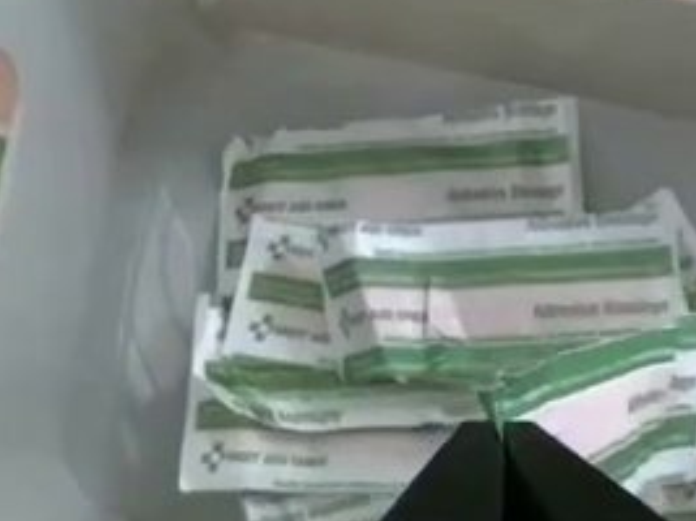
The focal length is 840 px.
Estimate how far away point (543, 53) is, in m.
0.186
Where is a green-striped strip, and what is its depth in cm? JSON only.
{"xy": [530, 152], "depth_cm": 19.8}
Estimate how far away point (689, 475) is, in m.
0.178
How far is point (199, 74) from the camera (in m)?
0.201
